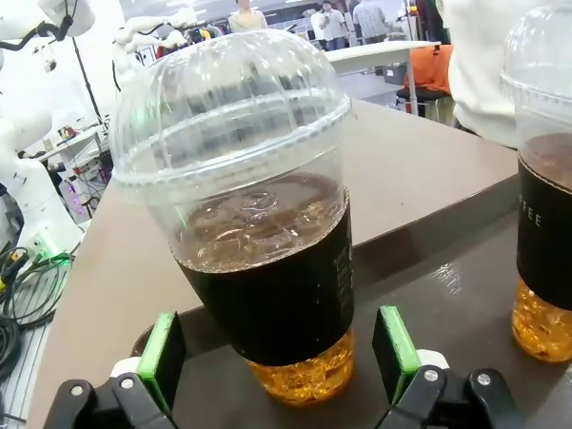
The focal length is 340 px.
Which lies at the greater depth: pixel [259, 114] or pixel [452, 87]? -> Pixel [452, 87]
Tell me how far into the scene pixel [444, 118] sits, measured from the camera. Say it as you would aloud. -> Two hundred seventy-two centimetres
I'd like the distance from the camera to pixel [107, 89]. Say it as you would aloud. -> Two hundred forty centimetres
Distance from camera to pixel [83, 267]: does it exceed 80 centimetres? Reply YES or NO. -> NO
